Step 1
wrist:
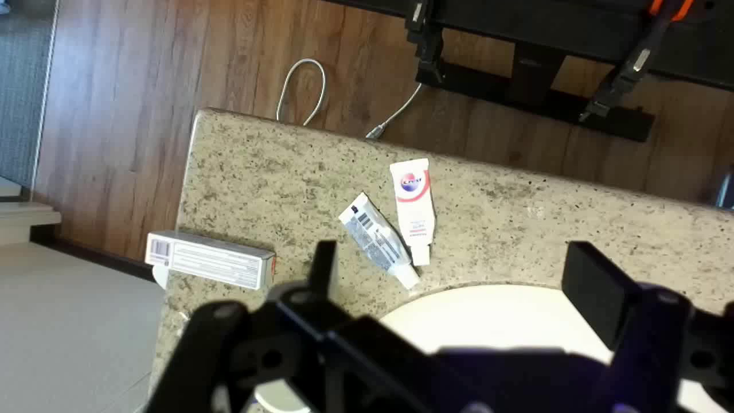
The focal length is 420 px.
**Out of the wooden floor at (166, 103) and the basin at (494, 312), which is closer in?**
The basin.

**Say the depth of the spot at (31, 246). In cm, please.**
~153.7 centimeters.

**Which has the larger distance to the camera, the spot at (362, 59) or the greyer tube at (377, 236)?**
The spot at (362, 59).

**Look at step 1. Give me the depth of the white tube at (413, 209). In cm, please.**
~40.4 centimeters.

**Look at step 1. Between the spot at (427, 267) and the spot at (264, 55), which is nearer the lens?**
The spot at (427, 267).

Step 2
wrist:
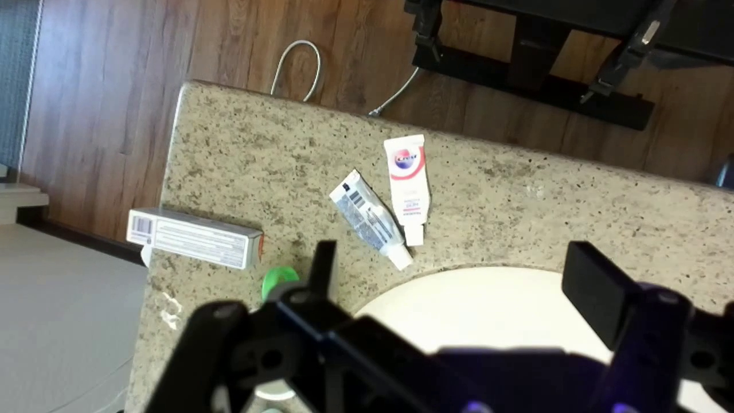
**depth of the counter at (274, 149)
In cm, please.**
~42.4 centimeters.

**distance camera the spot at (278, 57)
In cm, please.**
~131.3 centimeters.

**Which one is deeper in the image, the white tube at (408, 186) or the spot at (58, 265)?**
The spot at (58, 265).

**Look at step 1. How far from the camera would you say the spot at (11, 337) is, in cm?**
~97.3 centimeters.

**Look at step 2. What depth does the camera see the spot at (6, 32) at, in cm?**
~158.1 centimeters.

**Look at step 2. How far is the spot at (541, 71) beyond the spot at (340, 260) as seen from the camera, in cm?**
~42.8 centimeters.

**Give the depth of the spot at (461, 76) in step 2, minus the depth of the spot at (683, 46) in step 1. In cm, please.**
75.4 centimeters.

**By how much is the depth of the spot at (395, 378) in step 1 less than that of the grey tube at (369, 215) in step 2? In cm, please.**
31.9 centimeters.

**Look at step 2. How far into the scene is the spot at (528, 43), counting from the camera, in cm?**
~70.1 centimeters.

